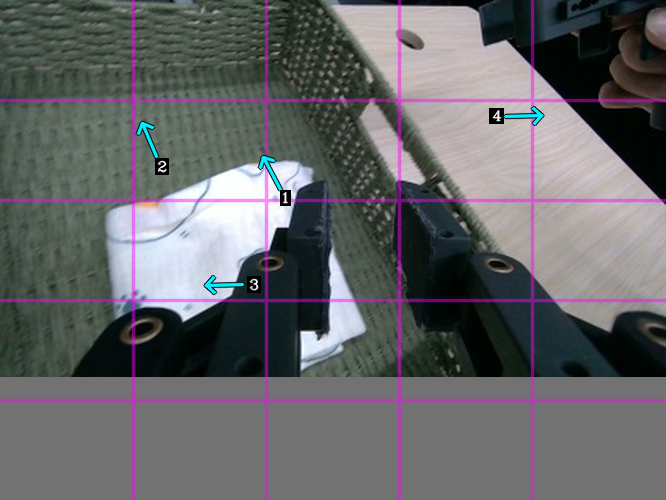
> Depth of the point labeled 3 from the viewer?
Approximately 23.2 centimetres.
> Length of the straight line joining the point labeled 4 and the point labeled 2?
Approximately 56.0 centimetres.
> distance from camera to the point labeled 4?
Approximately 54.2 centimetres.
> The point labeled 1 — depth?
Approximately 31.9 centimetres.
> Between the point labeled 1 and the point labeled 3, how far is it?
Approximately 13.0 centimetres.
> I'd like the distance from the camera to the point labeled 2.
Approximately 29.9 centimetres.
